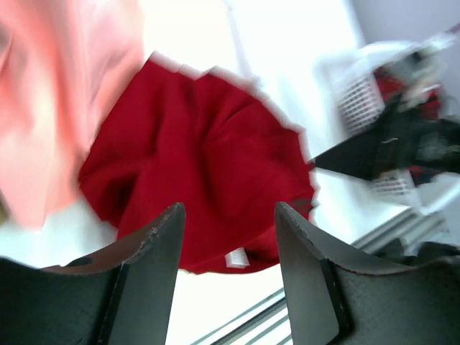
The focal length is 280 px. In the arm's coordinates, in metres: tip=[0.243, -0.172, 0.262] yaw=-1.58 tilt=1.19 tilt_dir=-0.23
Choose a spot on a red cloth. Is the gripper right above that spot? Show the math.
Red cloth: pixel (197, 143)
Spot straight below the gripper: (139, 232)
Gap right in the image ≈ 0.059 m
Gap up in the image ≈ 0.119 m
Image right, in the arm's axes = (cos(yaw), sin(yaw)) = (cos(-1.58), sin(-1.58)) = (-0.009, -1.000)
Image up, in the arm's axes = (-sin(yaw), cos(yaw)) = (1.000, -0.009)
Move = gap right × image right + gap up × image up = 0.059 × (-0.009, -1.000) + 0.119 × (1.000, -0.009) = (0.118, -0.060) m
New position = tip + move = (0.243, -0.172) + (0.118, -0.060) = (0.361, -0.232) m
Distance to move = √(0.118² + (-0.060)²) = 0.132 m
Lined up (within 0.02 m)? 0.132 ≥ 0.02, so no
